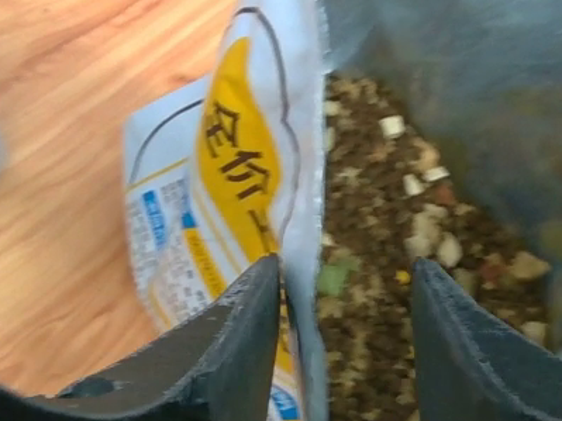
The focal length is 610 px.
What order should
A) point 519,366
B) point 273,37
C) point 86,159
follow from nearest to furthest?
point 519,366, point 273,37, point 86,159

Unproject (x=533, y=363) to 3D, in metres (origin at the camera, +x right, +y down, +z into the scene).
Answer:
(0.036, 0.022, 0.084)

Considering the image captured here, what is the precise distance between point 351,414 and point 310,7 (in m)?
0.19

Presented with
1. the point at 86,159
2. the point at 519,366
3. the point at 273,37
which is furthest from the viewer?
the point at 86,159

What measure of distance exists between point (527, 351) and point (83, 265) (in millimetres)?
327

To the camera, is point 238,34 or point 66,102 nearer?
point 238,34

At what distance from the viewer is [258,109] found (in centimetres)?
16.1

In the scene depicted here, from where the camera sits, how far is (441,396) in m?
0.10

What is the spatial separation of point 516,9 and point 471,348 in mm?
155

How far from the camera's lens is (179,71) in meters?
0.44

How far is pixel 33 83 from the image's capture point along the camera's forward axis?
40.1cm

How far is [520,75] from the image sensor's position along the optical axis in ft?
0.77

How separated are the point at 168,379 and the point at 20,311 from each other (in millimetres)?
307

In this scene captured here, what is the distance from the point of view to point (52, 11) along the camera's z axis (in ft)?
1.38

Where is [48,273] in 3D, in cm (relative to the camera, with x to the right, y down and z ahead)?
(-13.3, 3.6, 36.9)

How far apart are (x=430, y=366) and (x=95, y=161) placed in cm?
32.9

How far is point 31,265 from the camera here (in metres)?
0.37

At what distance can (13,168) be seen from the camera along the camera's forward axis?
381 mm

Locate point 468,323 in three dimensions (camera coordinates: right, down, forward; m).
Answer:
(0.032, 0.019, 0.100)

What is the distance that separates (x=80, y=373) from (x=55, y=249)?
7.4 centimetres

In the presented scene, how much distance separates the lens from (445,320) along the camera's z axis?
0.336 feet

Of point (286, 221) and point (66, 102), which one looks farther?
point (66, 102)
